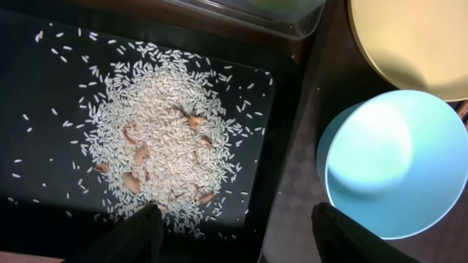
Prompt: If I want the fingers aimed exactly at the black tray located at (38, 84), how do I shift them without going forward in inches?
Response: It needs 6.4 inches to the left and 0.9 inches up.

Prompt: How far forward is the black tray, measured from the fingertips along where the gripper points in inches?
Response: 4.8 inches along the approach axis.

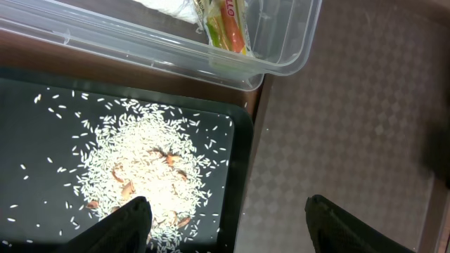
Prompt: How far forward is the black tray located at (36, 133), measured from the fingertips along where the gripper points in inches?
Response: 4.9 inches along the approach axis.

